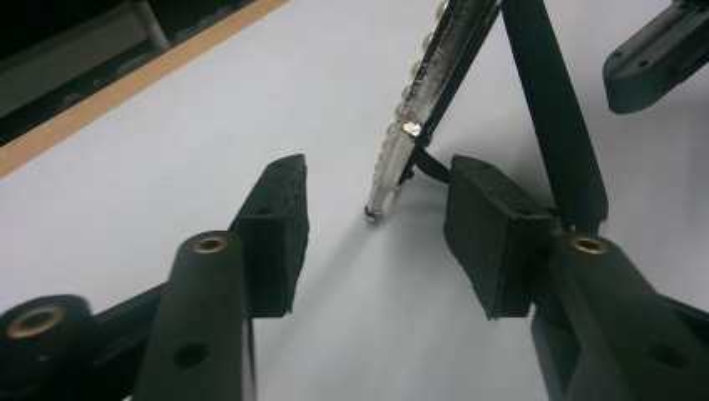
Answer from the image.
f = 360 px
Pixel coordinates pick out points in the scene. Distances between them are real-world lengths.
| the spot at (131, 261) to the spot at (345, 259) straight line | 0.124 meters. |
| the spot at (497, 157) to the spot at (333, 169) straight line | 0.105 meters. |
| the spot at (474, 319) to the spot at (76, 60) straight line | 1.850 meters. |
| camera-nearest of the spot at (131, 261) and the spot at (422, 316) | The spot at (422, 316). |
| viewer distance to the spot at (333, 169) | 0.241 meters. |
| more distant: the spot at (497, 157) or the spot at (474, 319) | The spot at (497, 157). |
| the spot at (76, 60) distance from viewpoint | 1.449 meters. |
